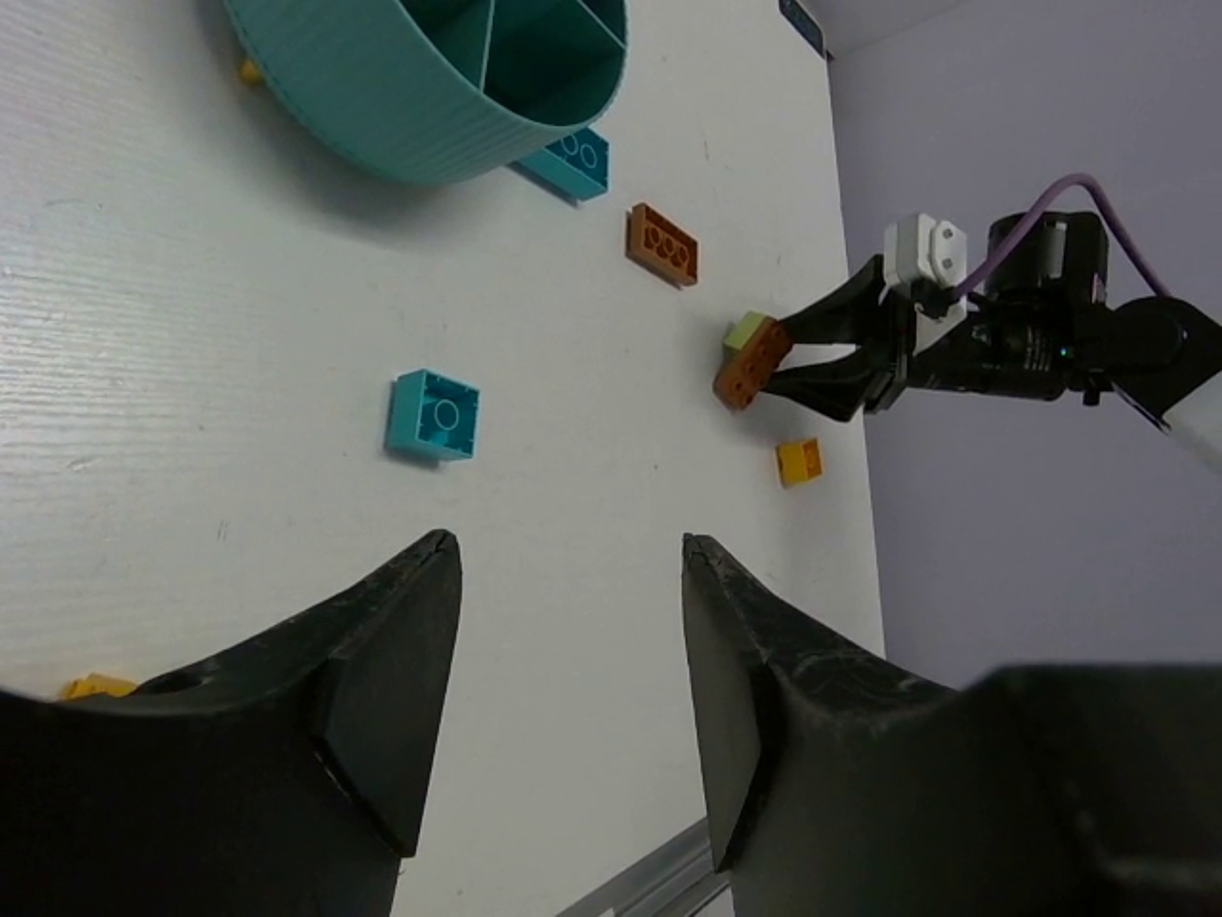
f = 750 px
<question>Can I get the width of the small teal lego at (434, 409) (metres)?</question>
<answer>0.04 metres.</answer>
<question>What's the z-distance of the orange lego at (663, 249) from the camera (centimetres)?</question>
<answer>49 centimetres.</answer>
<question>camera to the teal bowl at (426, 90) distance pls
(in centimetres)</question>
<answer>25 centimetres.</answer>
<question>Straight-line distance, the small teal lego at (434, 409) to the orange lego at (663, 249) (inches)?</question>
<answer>9 inches.</answer>
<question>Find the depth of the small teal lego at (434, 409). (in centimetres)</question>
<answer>32 centimetres.</answer>
